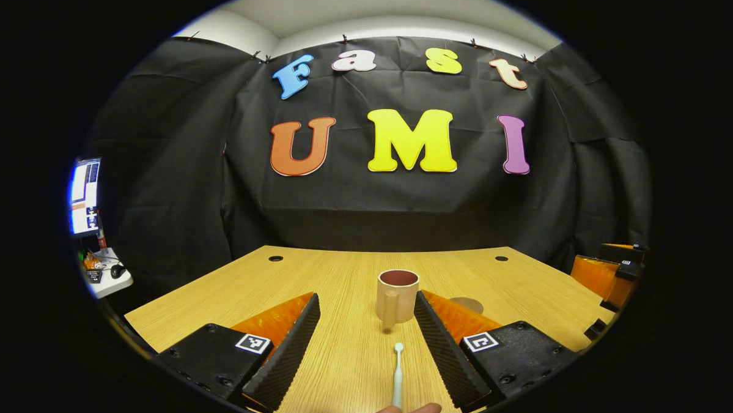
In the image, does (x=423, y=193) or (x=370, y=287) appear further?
(x=423, y=193)

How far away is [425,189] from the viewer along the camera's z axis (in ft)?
2.22

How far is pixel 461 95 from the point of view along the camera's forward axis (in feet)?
2.27

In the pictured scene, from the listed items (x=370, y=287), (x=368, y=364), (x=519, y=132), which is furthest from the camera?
(x=519, y=132)

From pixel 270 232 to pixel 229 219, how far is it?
0.22 meters

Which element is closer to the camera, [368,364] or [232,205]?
[368,364]

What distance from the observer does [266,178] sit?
0.73m

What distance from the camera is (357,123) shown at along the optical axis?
709 millimetres

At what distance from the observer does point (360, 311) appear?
32.9 cm

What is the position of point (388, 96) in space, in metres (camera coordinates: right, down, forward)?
(0.091, -0.534, 0.707)

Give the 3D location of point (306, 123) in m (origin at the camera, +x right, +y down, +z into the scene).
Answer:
(-0.251, -0.400, 0.728)

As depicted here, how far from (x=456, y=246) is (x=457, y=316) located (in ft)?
2.16

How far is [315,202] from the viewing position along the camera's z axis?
0.71m

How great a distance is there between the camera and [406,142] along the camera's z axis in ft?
2.27

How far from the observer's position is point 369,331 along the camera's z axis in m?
0.27

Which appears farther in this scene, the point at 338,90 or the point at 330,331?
the point at 338,90

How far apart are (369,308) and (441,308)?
0.919 ft

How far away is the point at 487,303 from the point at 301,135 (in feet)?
2.88

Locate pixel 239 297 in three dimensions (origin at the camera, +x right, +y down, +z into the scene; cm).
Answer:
(-28.6, 22.4, 32.5)

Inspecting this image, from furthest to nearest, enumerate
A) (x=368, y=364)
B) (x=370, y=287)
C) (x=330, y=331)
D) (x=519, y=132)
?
1. (x=519, y=132)
2. (x=370, y=287)
3. (x=330, y=331)
4. (x=368, y=364)

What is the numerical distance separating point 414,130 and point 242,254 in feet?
3.15

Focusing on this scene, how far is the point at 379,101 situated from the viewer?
0.71 metres

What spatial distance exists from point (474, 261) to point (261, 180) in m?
0.88
